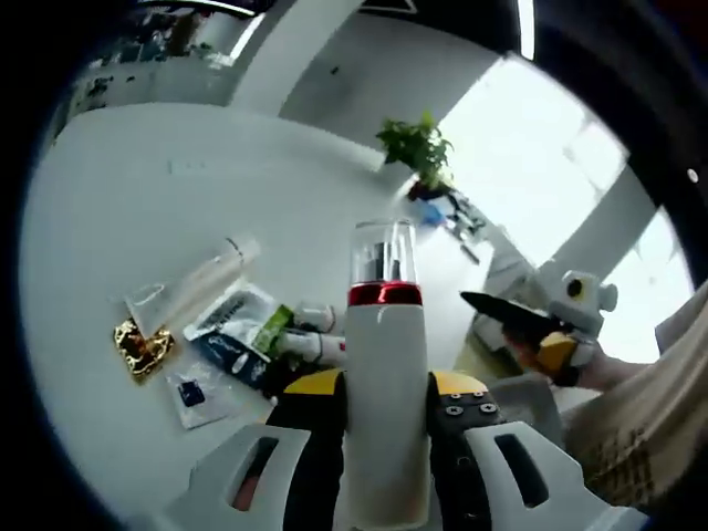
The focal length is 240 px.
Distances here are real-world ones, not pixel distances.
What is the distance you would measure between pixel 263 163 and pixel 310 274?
365mm

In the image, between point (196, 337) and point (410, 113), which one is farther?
point (410, 113)

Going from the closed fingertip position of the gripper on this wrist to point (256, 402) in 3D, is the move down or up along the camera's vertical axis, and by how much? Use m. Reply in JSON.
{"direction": "down", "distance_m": 0.073}

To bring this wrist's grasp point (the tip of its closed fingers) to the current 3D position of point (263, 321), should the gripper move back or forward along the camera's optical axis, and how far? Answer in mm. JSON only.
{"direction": "forward", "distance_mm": 116}

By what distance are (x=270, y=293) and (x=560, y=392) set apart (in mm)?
403

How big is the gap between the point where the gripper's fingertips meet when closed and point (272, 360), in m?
0.15

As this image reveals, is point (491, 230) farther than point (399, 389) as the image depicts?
Yes

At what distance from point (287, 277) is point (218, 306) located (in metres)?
0.11

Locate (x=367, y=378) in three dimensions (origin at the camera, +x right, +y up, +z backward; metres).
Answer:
(-0.004, -0.043, -0.088)

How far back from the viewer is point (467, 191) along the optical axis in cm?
208.5

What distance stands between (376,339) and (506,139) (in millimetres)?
2432

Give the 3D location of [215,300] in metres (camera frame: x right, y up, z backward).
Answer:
(-0.182, -0.031, -0.218)

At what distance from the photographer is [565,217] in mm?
1639

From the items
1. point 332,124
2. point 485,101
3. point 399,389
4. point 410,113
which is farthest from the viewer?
point 332,124

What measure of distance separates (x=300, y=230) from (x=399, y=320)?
1.161 ft

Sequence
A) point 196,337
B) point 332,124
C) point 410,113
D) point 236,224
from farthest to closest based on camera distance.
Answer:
1. point 332,124
2. point 410,113
3. point 236,224
4. point 196,337

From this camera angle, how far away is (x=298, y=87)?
2.33 m

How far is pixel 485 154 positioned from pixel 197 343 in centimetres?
242.7

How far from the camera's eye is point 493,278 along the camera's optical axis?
192.8 cm

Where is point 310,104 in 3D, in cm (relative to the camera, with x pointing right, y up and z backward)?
(-86.8, 218.2, -239.2)

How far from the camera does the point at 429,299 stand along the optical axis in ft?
1.66

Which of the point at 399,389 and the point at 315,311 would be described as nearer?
the point at 399,389

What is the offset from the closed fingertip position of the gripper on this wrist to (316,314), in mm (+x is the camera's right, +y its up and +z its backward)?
(-67, 1, -140)

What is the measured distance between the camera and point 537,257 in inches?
74.28

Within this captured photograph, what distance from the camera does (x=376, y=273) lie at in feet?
0.33

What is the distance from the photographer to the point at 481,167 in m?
1.94

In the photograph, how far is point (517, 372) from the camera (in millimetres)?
2045
